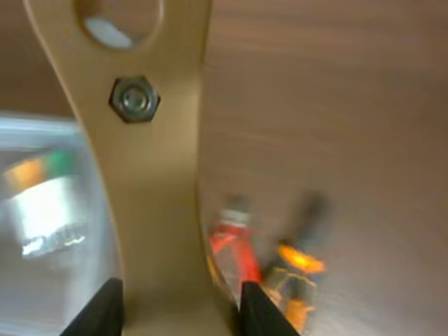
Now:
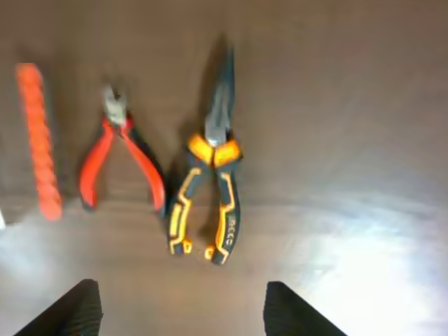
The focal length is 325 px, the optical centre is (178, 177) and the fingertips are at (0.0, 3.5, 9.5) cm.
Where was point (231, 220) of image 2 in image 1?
[308, 316]
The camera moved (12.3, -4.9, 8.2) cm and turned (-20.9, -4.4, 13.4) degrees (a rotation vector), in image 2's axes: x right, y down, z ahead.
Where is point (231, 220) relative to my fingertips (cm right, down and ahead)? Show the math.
Same point in image 1: (308, 316)
Lens distortion: small
With the camera's turn undone = (308, 316) rotated by (20.9, 4.4, -13.4) degrees = (343, 158)
Parallax in x = 343 - 231 = 112 px
Pixels from centre = 343 - 178 = 165 px
Depth = (focal length × move right - pixels from centre × move ahead) / parallax = (325 × 12.3 - 165 × 8.2) / 112 = (3997.5 - 1353) / 112 = 2644.5 / 112 = 23.6 cm
Right of the camera = (x - centre x) × depth / focal length = (231 - 178) × 23.6 / 325 = 3.8 cm
Down from the camera = (y - centre y) × depth / focal length = (220 - 177) × 23.6 / 325 = 3.1 cm
From the fingertips = (right, down, depth) - fingertips = (3.8, 3.1, 23.6) - (0.0, 3.5, 9.5) = (3.8, -0.4, 14.1) cm
If I closed now, would that point be between the fingertips? no
